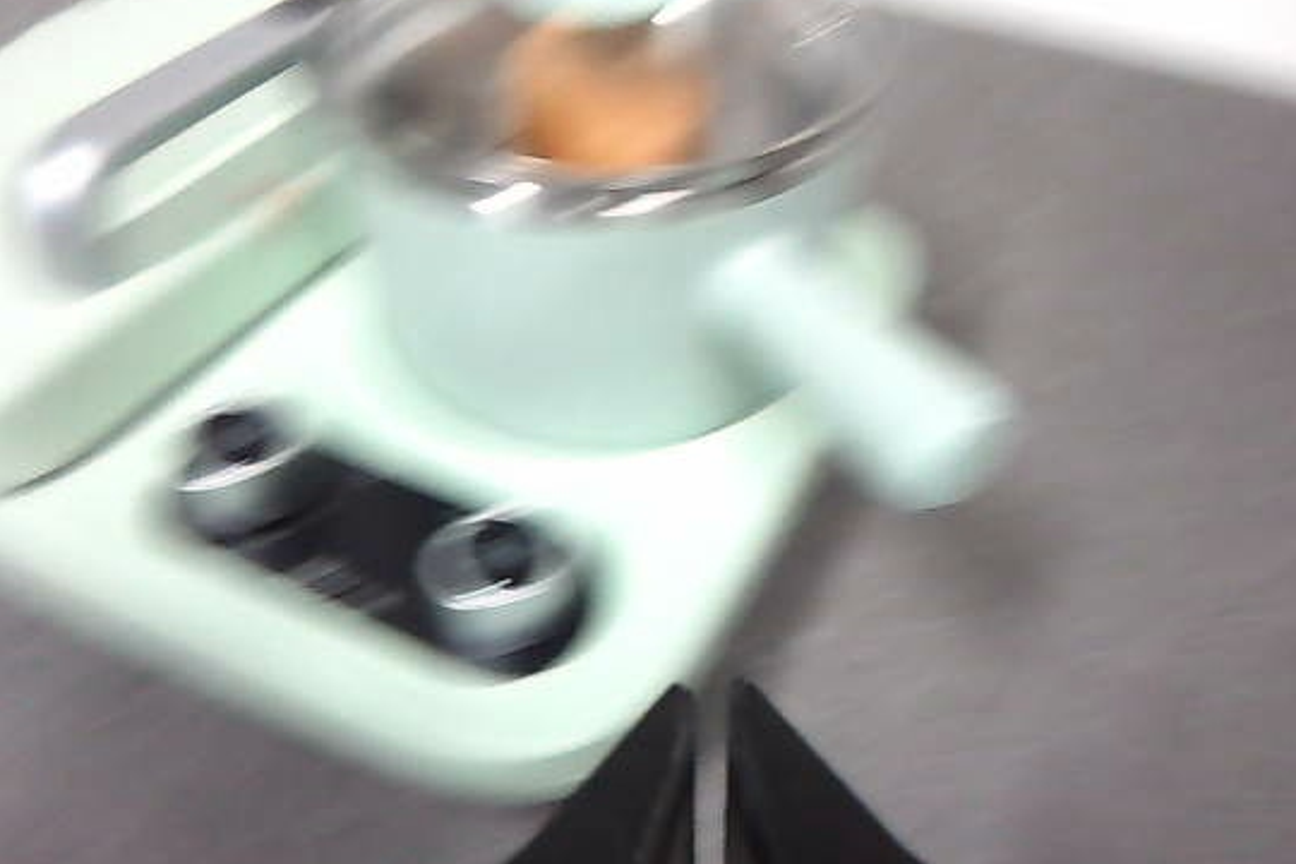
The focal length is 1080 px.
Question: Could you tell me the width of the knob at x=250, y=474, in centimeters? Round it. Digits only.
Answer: 4

